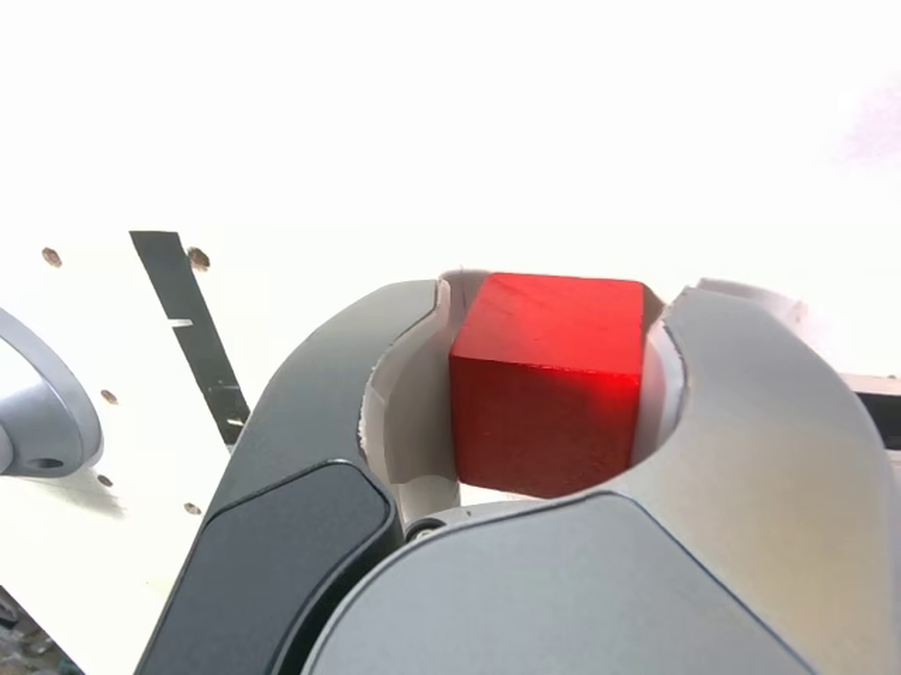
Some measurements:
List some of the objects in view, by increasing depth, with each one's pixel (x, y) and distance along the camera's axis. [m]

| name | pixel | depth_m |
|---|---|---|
| black tape strip | [884, 409] | 0.140 |
| black tape strip | [165, 260] | 0.182 |

